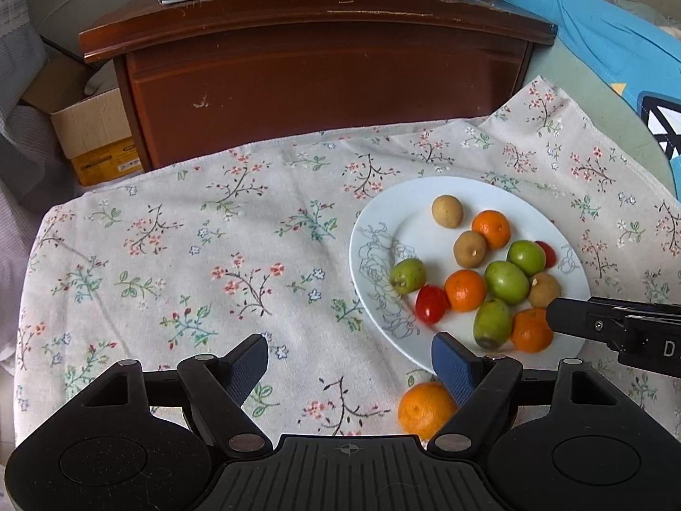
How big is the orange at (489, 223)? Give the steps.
Actual size ≈ 3.2 cm
Edge pixels: (479, 213), (507, 242)
Apparent size = √((507 - 479)² + (242 - 213)²) = 40 px
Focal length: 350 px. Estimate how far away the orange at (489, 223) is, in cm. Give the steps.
Distance = focal length × actual size / apparent size = 350 × 3.2 / 40 = 28.0 cm
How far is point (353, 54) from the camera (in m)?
0.29
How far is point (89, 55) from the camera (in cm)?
19.1
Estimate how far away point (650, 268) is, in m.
0.27
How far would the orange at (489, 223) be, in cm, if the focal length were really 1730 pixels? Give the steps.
Distance = focal length × actual size / apparent size = 1730 × 3.2 / 40 = 138.4 cm
